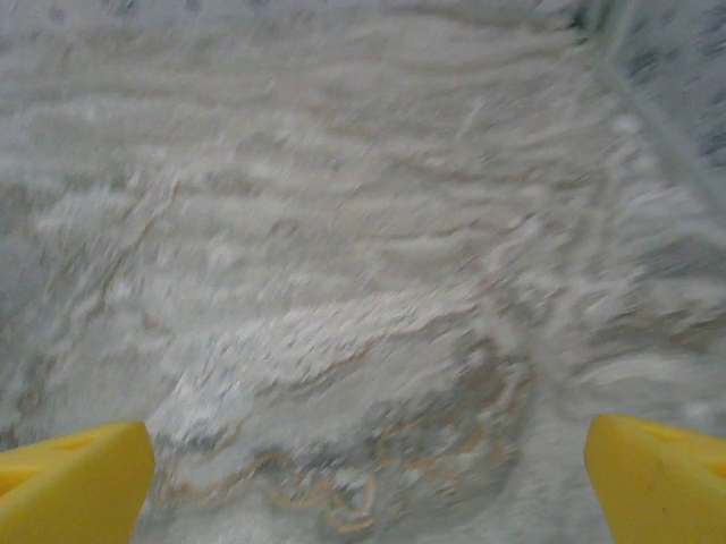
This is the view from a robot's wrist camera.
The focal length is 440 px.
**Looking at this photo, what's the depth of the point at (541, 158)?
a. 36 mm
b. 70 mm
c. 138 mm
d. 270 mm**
d.

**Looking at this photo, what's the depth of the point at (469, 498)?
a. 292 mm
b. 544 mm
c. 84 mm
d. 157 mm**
d.

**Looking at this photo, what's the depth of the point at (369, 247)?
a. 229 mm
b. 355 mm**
a.

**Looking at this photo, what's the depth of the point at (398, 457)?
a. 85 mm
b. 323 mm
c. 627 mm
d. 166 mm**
d.

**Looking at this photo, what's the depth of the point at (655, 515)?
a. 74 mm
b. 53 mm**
a.

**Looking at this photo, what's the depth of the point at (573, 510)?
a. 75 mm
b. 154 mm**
b.

